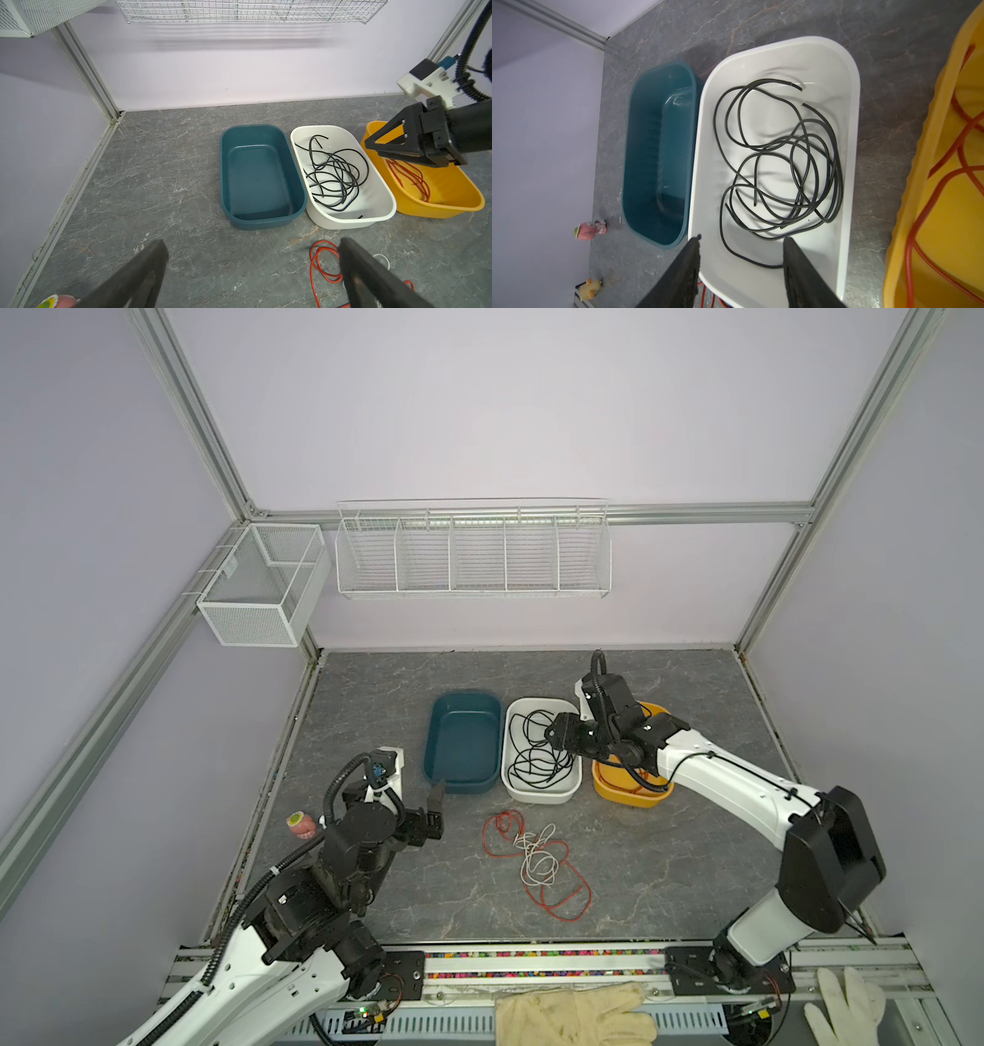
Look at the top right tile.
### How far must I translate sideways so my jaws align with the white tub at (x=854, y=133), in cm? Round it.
right: 9cm

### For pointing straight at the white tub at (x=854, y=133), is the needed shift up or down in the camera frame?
up

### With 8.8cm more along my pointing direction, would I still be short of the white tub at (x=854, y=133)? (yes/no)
no

